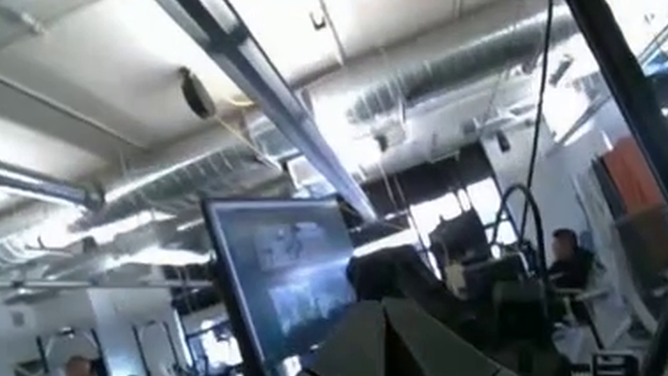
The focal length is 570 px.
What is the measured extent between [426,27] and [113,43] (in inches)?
82.49

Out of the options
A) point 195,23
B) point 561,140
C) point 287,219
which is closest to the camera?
point 287,219

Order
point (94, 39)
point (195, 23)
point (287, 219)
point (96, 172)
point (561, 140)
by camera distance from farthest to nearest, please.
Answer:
point (561, 140) > point (96, 172) > point (94, 39) > point (195, 23) > point (287, 219)

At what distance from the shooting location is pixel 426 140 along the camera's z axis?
528.9cm

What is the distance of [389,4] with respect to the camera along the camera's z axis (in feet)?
12.052

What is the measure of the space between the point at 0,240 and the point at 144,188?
1248 millimetres

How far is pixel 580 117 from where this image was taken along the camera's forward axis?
486.3 centimetres

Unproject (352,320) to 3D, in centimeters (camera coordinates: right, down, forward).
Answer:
(0.3, 2.2, 9.4)

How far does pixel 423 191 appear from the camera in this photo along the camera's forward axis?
205.03 inches

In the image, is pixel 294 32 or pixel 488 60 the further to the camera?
pixel 488 60

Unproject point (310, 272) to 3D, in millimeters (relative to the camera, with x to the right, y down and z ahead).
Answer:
(-68, 242, 1622)

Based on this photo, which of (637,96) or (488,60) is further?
(488,60)

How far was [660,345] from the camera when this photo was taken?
705 millimetres

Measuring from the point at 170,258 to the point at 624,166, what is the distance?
3.810 metres

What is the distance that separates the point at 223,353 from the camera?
16.121ft

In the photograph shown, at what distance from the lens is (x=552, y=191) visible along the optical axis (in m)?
4.660

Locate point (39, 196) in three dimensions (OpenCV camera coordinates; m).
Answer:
(-2.099, 0.065, 4.031)

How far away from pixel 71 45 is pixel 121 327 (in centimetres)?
280.5

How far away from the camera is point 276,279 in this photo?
1.470 metres

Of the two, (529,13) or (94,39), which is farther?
(529,13)

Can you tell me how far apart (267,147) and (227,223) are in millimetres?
3229

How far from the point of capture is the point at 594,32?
0.783 meters

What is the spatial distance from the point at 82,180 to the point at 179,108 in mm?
1039
